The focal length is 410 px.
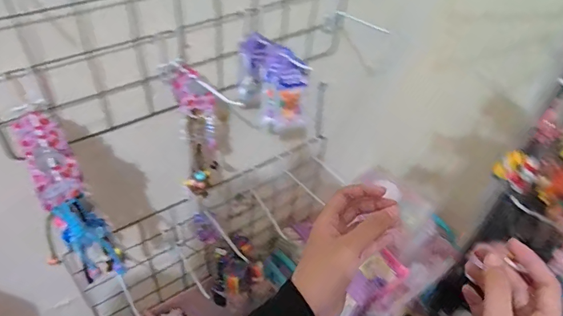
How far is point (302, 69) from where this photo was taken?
0.537 metres

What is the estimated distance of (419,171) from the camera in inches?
42.22

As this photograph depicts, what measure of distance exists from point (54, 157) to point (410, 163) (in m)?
0.896

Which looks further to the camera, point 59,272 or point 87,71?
point 59,272

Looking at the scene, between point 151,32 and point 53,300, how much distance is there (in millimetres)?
467

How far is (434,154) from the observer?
3.433 ft

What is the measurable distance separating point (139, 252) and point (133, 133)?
25.1 cm

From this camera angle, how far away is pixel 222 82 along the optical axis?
0.623 metres

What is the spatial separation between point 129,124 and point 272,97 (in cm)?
19.9

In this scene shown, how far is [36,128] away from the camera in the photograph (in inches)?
16.95

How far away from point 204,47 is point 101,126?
173mm

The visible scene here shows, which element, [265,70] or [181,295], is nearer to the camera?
[265,70]

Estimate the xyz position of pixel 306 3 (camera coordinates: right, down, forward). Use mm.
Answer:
(39, -235, 627)

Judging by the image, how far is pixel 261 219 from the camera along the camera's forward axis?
911mm

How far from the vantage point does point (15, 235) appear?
573 mm

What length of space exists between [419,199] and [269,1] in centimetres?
65.0

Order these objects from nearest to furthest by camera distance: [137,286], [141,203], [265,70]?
[265,70] → [141,203] → [137,286]

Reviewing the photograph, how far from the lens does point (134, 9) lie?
1.574 ft

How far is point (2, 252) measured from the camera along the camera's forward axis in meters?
0.565

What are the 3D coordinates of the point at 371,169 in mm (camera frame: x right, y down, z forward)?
(235, 29, 1079)

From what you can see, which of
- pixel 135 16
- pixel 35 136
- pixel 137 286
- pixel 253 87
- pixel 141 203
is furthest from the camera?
pixel 137 286

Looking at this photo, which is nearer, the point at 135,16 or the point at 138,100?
the point at 135,16

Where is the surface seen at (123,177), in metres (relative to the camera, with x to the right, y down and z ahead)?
(-0.236, 0.028, 0.617)
